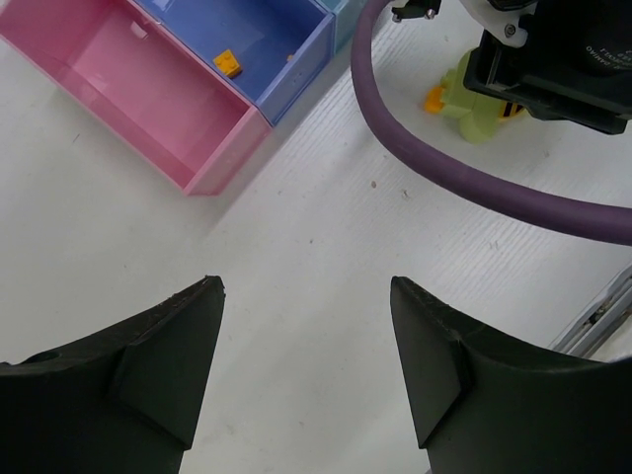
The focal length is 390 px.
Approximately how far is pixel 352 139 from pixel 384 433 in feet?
0.850

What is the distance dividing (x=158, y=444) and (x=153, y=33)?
32.3cm

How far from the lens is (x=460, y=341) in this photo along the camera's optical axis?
0.083m

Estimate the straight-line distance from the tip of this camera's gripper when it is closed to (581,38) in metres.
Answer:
0.169

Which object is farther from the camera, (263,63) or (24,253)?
(24,253)

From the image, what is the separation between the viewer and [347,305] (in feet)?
1.093

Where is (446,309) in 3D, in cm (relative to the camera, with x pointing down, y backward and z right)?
(1.8, -10.6, 3.5)

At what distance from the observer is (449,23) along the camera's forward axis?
12.07 inches

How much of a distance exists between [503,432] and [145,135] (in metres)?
0.318

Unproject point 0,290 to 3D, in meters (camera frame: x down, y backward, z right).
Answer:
(0.043, -0.338, -0.282)

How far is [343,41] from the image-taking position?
0.991ft

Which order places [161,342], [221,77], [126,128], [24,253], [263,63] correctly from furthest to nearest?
[24,253]
[263,63]
[126,128]
[221,77]
[161,342]

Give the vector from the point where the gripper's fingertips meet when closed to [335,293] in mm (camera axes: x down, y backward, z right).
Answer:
(28, -183, 20)

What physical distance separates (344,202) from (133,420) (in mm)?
261

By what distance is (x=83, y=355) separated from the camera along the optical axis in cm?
7.6

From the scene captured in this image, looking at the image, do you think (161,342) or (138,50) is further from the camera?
(138,50)

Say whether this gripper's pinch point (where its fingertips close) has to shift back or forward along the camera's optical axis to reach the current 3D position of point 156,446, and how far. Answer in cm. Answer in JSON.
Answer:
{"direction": "back", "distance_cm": 5.9}

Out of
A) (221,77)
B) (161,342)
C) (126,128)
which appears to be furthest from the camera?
(126,128)

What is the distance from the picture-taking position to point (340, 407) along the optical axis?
343 mm

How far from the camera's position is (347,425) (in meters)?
0.345

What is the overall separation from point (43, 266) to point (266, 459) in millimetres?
263

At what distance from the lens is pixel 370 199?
1.060 ft

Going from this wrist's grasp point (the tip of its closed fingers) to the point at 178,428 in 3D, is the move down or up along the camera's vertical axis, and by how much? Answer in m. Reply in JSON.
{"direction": "down", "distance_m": 0.034}

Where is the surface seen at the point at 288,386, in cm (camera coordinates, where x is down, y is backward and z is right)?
(12.8, -34.2, -2.7)

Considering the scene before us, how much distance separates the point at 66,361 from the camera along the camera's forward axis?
0.071m

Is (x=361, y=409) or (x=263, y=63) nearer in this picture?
(x=263, y=63)

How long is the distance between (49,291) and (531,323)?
1.386 feet
